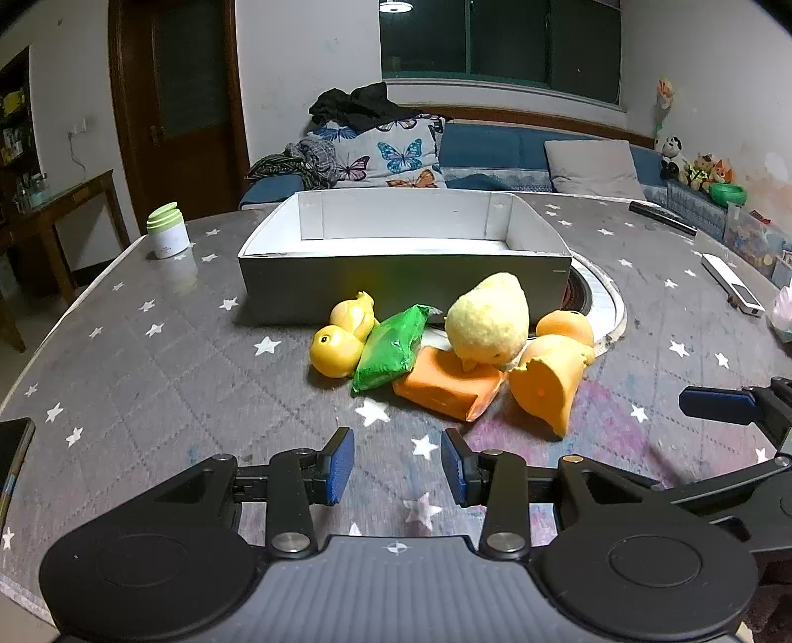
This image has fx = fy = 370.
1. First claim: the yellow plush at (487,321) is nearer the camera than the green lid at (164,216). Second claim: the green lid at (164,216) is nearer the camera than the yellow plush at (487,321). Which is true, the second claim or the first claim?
the first claim
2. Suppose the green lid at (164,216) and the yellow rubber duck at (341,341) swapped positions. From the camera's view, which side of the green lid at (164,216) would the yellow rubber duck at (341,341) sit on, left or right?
left
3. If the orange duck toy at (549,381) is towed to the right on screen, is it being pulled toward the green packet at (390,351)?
no
